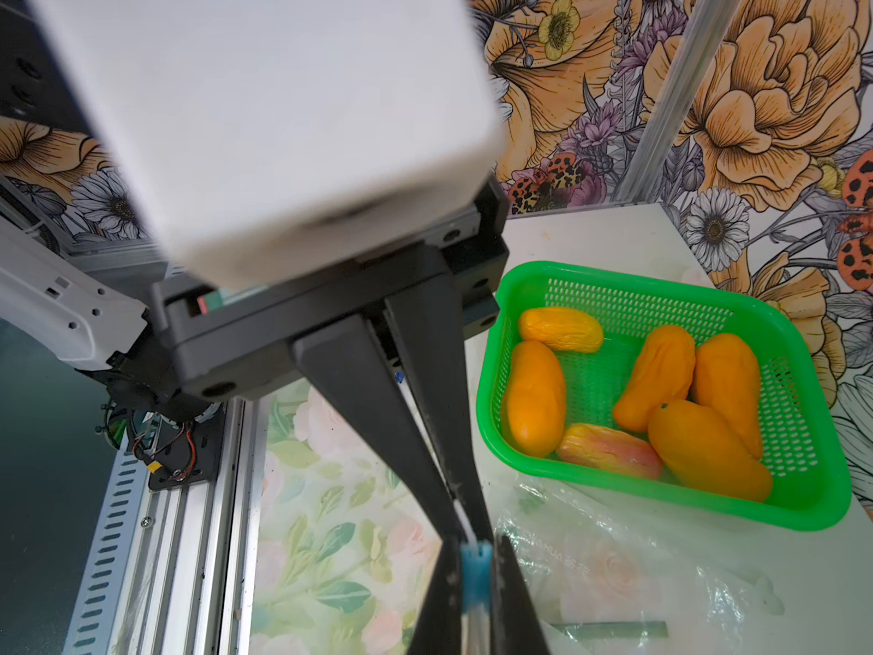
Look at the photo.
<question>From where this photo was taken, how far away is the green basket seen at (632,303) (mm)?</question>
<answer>496 mm.</answer>
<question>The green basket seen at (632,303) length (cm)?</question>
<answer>37.4 cm.</answer>
